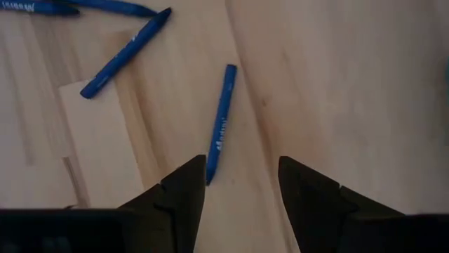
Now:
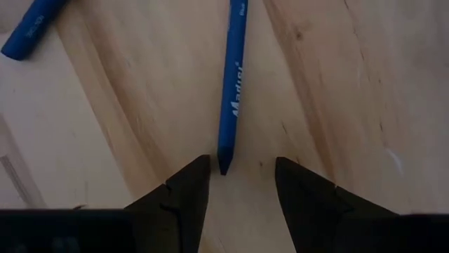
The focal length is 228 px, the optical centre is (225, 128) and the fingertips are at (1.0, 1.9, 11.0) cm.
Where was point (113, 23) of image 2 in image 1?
[149, 82]
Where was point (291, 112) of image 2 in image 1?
[255, 151]
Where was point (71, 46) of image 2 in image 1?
[121, 92]
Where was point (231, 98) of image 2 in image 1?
[216, 139]
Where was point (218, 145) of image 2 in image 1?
[206, 166]
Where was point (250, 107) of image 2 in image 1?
[229, 146]
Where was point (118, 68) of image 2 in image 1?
[149, 110]
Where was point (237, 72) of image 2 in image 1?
[222, 123]
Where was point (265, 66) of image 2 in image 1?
[241, 121]
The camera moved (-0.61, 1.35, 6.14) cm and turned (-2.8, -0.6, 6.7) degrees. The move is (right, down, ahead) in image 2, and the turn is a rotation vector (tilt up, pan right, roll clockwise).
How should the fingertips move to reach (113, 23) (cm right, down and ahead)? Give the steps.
In image 1: (149, 82)
Lens distortion: small
Without the rotation = (149, 82) rotated by (2.8, 0.6, -6.7) degrees = (145, 80)
Shift in y = 80 - 23 = 57 px
Pixels from centre = 80 - 128 = -48 px
Depth = (focal length * move down - pixels from centre * move ahead) / shift = (228 * 1.35 - (-48) * 6.14) / 57 = (307.8 - (-294.72)) / 57 = 602.52 / 57 = 10.6 cm
Right of the camera = (x - centre x) * depth / focal length = (113 - 225) * 10.6 / 228 = -5.2 cm
Down from the camera = (y - centre y) * depth / focal length = (23 - 128) * 10.6 / 228 = -4.9 cm
Offset = (right, down, depth) - fingertips = (-5.2, -4.9, 10.6) - (1.0, 1.9, 11.0) = (-6.2, -6.8, -0.4) cm
Would the fingertips close on that exact spot? no
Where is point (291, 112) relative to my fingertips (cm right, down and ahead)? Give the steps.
In image 1: (255, 151)
Lens distortion: small
Without the rotation = (255, 151) rotated by (2.8, 0.6, -6.7) degrees = (259, 136)
Shift in x = 259 - 291 = -32 px
Pixels from centre = 259 - 225 = 34 px
Depth = (focal length * move right - pixels from centre * move ahead) / shift = (228 * (-0.61) - 34 * 6.14) / (-32) = (-139.08 - 208.76) / (-32) = -347.84 / (-32) = 10.9 cm
Right of the camera = (x - centre x) * depth / focal length = (291 - 225) * 10.9 / 228 = 3.2 cm
Down from the camera = (y - centre y) * depth / focal length = (112 - 128) * 10.9 / 228 = -0.8 cm
Offset = (right, down, depth) - fingertips = (3.2, -0.8, 10.9) - (1.0, 1.9, 11.0) = (2.2, -2.7, -0.1) cm
Would the fingertips close on that exact spot? no
